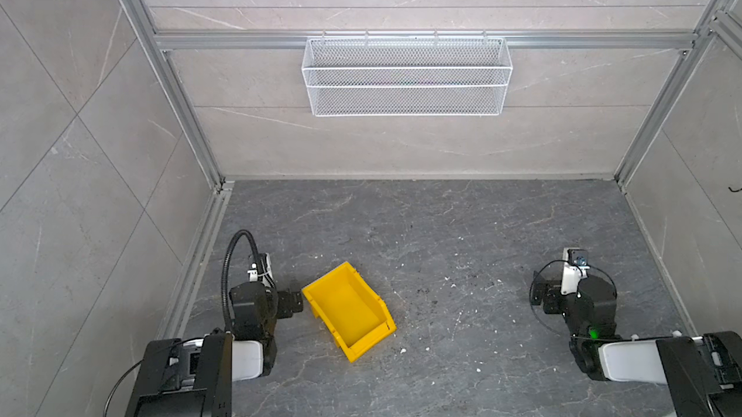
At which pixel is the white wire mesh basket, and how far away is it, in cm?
(337, 82), 90.4 cm
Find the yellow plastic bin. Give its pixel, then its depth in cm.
(361, 319), 95.9 cm
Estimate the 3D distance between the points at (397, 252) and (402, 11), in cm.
55.4
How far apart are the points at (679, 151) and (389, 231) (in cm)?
75.1
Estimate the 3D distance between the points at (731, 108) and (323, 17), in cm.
87.4
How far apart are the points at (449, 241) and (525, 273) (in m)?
0.20
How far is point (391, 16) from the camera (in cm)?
91.4
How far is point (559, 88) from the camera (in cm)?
105.8
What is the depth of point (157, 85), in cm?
99.3
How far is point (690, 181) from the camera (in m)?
1.01
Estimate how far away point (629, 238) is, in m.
1.11
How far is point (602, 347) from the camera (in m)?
0.68
